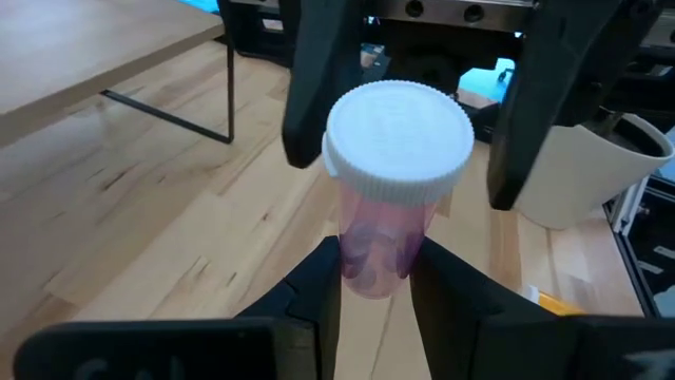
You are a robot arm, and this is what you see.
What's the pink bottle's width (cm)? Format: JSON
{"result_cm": 2.6}
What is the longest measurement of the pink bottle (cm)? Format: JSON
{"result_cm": 4.5}
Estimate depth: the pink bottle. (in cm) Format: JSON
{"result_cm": 6.4}
